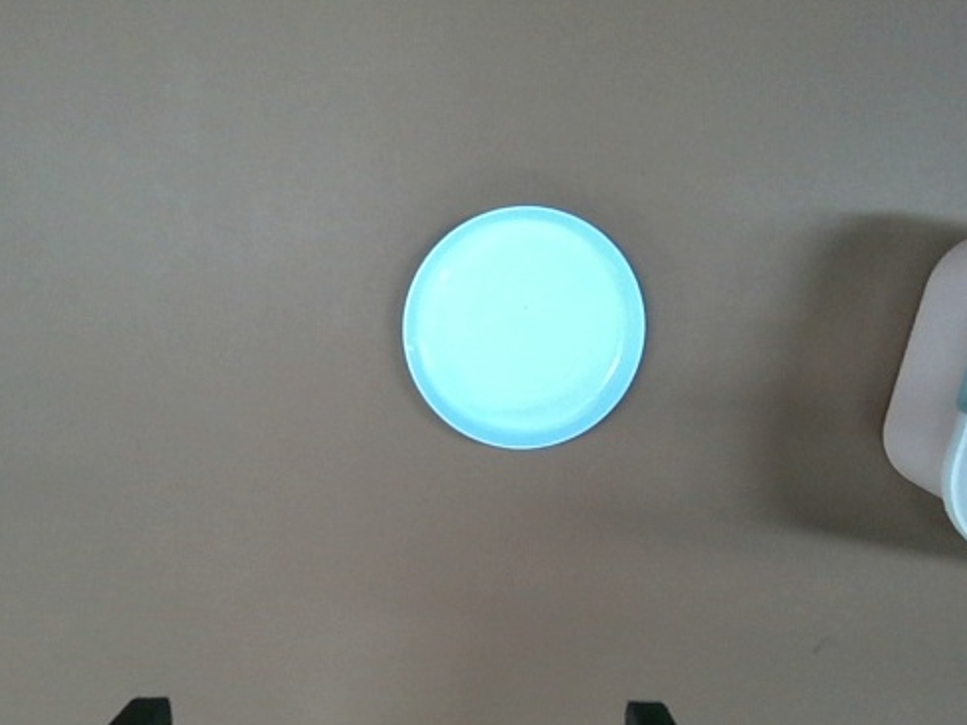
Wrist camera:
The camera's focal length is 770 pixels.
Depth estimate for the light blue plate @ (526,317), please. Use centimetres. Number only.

60.0

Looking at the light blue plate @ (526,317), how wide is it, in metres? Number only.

0.186

